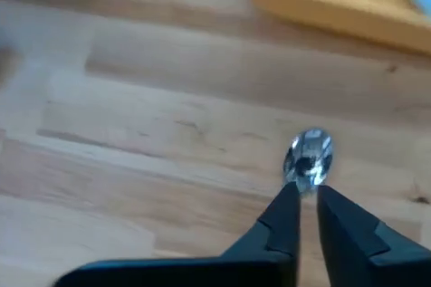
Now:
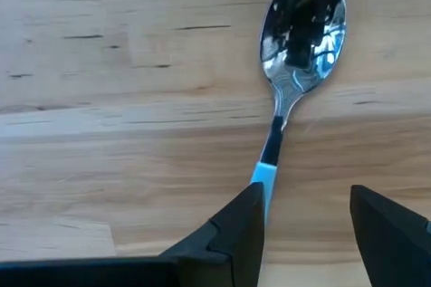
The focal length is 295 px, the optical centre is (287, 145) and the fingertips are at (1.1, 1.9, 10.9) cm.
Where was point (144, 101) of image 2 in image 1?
[205, 166]
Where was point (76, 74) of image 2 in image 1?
[174, 141]
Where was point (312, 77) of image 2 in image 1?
[308, 184]
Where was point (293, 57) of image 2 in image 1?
[298, 171]
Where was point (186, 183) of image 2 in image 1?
[213, 221]
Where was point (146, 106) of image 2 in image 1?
[206, 169]
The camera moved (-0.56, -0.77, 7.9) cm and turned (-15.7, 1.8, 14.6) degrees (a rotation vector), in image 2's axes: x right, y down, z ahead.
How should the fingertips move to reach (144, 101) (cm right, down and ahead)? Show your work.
Match in image 1: (205, 166)
Lens distortion: small
Corrected for the turn = (205, 166) rotated by (15.7, -1.8, -14.6) degrees = (192, 107)
Disparity in x = 192 - 144 = 48 px
Pixels from centre = 192 - 287 = -95 px
Depth = (focal length * move right - pixels from centre * move ahead) / disparity = (295 * (-0.56) - (-95) * 7.9) / 48 = (-165.2 - (-750.5)) / 48 = 585.3 / 48 = 12.2 cm
Right of the camera = (x - centre x) * depth / focal length = (144 - 287) * 12.2 / 295 = -5.9 cm
Down from the camera = (y - centre y) * depth / focal length = (101 - 145) * 12.2 / 295 = -1.8 cm
From the fingertips = (right, down, depth) - fingertips = (-5.9, -1.8, 12.2) - (1.1, 1.9, 10.9) = (-7.0, -3.7, 1.3) cm
Between the fingers? no
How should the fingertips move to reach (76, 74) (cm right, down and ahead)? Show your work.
Match in image 1: (174, 141)
Lens distortion: small
Corrected for the turn = (174, 141) rotated by (15.7, -1.8, -14.6) degrees = (152, 90)
Disparity in x = 152 - 76 = 76 px
Pixels from centre = 152 - 287 = -135 px
Depth = (focal length * move right - pixels from centre * move ahead) / disparity = (295 * (-0.56) - (-135) * 7.9) / 76 = (-165.2 - (-1066.5)) / 76 = 901.3 / 76 = 11.9 cm
Right of the camera = (x - centre x) * depth / focal length = (76 - 287) * 11.9 / 295 = -8.5 cm
Down from the camera = (y - centre y) * depth / focal length = (74 - 145) * 11.9 / 295 = -2.9 cm
From the fingertips = (right, down, depth) - fingertips = (-8.5, -2.9, 11.9) - (1.1, 1.9, 10.9) = (-9.6, -4.8, 1.0) cm
Between the fingers? no
